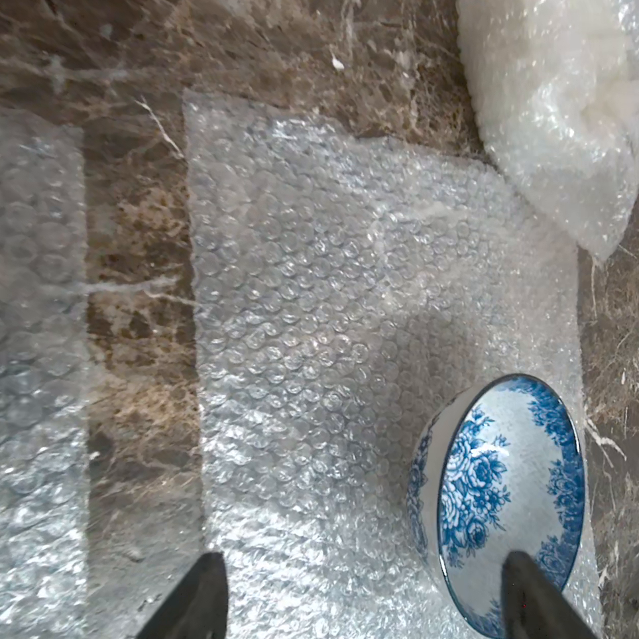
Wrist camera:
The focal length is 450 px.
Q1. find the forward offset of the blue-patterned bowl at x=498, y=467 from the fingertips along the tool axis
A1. The blue-patterned bowl at x=498, y=467 is 12.5 cm ahead.

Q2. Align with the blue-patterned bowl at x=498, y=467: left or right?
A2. The blue-patterned bowl at x=498, y=467? right.

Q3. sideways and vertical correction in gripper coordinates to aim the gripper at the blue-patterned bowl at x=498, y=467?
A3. You'd move 7.6 cm right and 8.9 cm down.

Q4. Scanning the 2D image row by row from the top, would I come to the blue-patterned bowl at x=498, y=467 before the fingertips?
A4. Yes.

